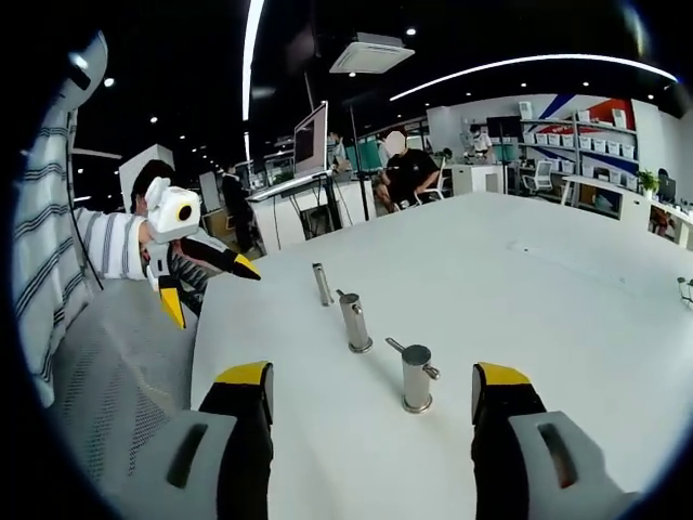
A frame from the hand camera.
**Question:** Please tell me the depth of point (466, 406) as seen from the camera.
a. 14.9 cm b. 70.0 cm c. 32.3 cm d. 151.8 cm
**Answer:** a.

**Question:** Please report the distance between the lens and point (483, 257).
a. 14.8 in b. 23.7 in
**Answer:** a.

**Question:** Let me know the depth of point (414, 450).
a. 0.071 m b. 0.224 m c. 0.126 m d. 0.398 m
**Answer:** c.

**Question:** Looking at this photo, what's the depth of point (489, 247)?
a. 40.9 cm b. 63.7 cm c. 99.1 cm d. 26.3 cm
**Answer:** a.

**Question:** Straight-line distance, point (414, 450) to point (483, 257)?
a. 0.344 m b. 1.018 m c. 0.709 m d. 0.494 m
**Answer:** a.

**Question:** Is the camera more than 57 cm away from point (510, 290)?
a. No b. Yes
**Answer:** a.

